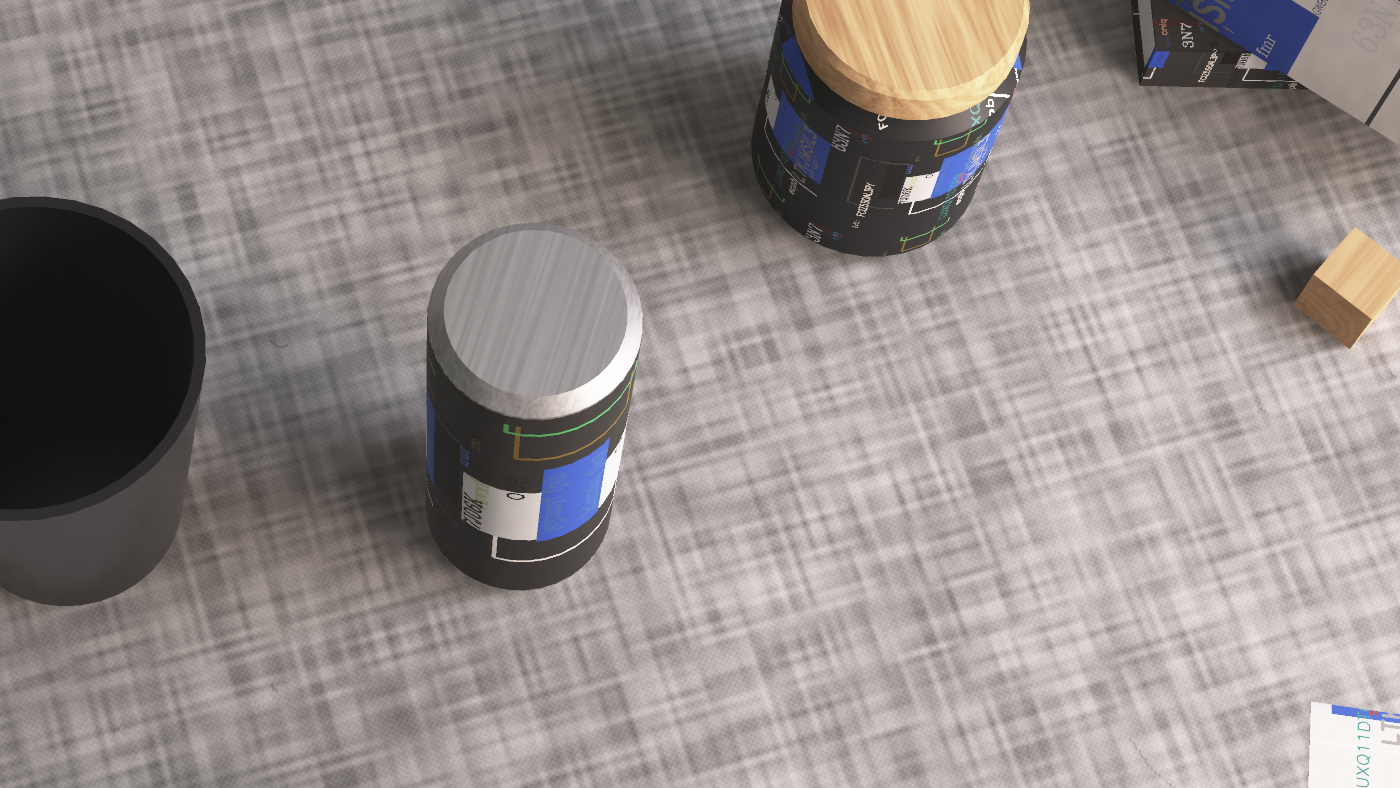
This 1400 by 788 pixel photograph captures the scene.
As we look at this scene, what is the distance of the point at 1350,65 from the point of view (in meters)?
0.843

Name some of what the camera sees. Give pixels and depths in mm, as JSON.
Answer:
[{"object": "block", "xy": [1351, 288], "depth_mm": 839}]

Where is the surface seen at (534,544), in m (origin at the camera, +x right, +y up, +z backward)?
(-0.045, -0.041, -0.762)

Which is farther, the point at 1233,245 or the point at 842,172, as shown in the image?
the point at 1233,245

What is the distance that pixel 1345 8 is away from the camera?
32.43 inches

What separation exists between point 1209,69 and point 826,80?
16.2 centimetres

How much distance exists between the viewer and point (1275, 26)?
850 millimetres

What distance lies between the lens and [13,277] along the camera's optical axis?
747mm

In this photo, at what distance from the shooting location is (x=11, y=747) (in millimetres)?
769

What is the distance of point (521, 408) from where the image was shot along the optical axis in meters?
0.680

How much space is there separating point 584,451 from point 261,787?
14.4cm

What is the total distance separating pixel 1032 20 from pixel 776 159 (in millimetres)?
116

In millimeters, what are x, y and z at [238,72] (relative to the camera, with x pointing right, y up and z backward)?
(-141, 98, -859)

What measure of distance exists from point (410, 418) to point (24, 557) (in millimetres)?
133

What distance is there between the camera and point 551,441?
696 mm

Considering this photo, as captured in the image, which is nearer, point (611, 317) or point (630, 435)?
point (611, 317)

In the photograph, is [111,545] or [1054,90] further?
[1054,90]

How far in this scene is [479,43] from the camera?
870 millimetres
